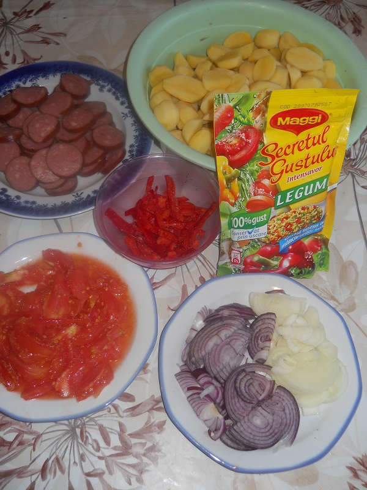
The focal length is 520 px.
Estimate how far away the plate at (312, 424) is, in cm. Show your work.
Edge pixels: (158, 373), (361, 373)
True size ≈ 21.3 cm
Size in pixels = 361 − 158 = 203 px
Depth = focal length × true size / size in pixels = 520 × 21.3 / 203 = 54.6 cm
